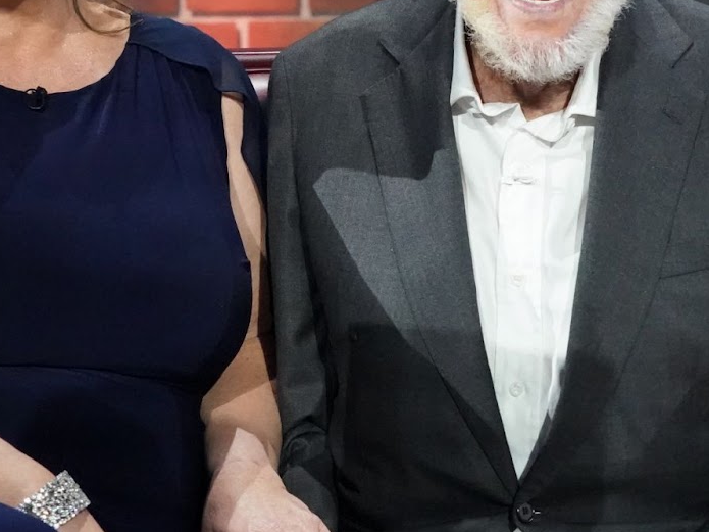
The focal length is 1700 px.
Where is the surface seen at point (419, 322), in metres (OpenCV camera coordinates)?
(0.07, 0.06, 1.79)

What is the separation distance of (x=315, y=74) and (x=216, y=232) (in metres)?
0.21

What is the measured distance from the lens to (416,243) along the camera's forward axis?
5.90 feet

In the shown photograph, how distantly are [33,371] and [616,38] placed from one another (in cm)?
73

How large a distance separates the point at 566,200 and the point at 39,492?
2.08 ft

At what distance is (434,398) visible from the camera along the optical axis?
70.5 inches

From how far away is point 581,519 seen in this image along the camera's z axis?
70.1 inches

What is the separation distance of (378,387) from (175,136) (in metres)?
0.36

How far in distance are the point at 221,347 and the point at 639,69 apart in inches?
21.4

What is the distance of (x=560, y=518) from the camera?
178 centimetres

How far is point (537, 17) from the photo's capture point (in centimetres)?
180

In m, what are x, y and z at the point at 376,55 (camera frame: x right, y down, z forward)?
(0.03, -0.24, 1.90)

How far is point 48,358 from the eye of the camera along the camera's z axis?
179 cm

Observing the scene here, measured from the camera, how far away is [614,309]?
176 cm

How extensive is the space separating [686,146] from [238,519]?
60 centimetres

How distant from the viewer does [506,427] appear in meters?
1.82

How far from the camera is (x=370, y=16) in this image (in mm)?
1940

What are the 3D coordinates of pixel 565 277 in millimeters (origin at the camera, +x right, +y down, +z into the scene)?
(223, 11, 1819)
